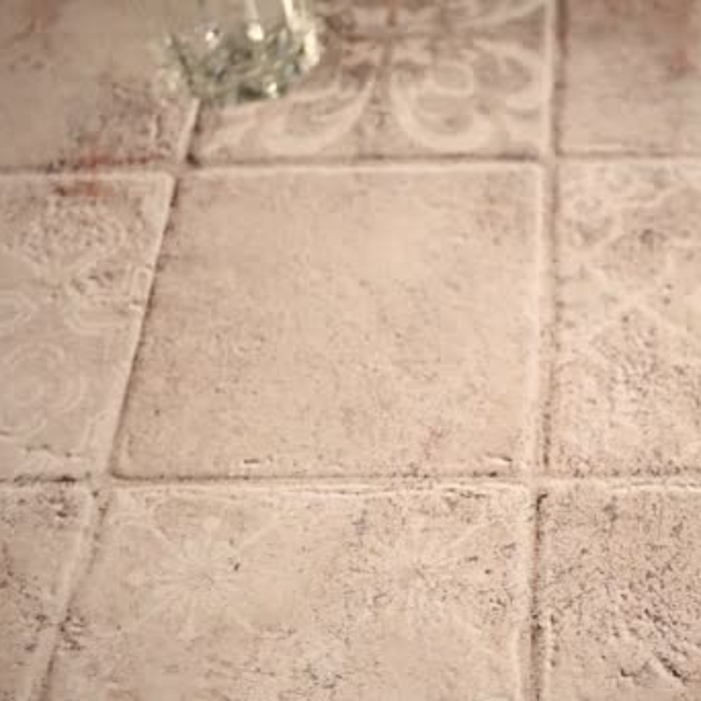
Input: For the glass base located at [242, 60] and point [74, 454], which is farther from the camera?
Output: The glass base located at [242, 60]
Input: Estimate how far from the lens point [470, 275] is.
Output: 52.6 centimetres
Input: More than 40 centimetres between the camera and point [199, 27]? Write 1 for yes and 0 for no.
Output: 1
Input: Say the depth of point [306, 556].
Output: 47.4 centimetres
